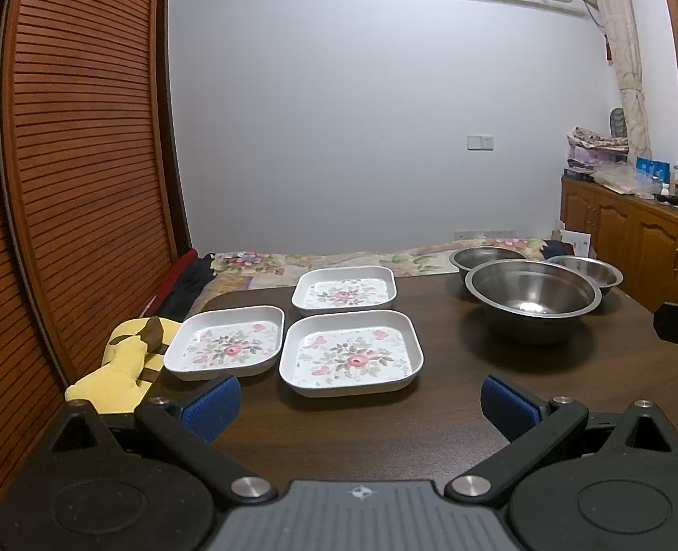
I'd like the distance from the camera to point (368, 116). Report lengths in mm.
About 2077 mm from the camera.
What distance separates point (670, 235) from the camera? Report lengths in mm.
The camera is 1121 mm from point (670, 235).
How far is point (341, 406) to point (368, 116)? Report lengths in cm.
approx 203.8 cm
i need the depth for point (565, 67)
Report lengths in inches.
Roughly 72.4 in from the viewpoint.
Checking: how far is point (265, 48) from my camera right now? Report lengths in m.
It's about 1.946 m away.
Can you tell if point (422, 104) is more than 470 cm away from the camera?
no
